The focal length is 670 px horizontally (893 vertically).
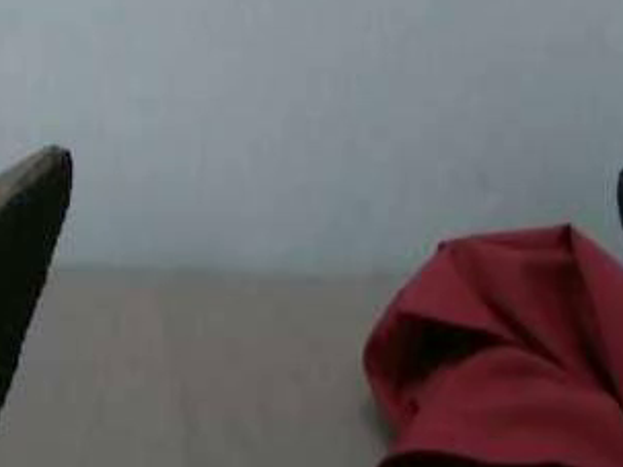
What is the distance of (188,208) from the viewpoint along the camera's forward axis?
73.3 centimetres

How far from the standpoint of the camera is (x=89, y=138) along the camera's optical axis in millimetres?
697

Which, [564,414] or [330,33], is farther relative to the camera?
[330,33]

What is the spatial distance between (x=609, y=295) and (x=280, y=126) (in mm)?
369

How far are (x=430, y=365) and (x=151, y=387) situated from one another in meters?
0.210

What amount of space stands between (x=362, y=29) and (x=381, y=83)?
4.9cm

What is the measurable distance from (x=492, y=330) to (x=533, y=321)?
0.091 ft

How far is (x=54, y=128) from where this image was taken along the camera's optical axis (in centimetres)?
68.4

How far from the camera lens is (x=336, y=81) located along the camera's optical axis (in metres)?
0.705

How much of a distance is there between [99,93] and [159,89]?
6.2 centimetres

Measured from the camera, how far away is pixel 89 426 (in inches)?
18.41

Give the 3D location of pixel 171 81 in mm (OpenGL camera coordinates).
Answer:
(-147, 120, -688)

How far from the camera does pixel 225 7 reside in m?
0.671

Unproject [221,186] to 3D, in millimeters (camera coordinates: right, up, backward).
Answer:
(-100, 39, -729)

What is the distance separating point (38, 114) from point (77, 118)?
41 mm

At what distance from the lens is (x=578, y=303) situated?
464 mm

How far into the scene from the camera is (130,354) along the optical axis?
54.1 cm

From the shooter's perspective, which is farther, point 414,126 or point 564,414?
point 414,126

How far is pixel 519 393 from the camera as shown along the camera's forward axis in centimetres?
43.2

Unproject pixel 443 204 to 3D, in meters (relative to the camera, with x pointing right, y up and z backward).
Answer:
(0.149, 0.025, -0.764)

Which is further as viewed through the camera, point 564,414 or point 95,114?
point 95,114
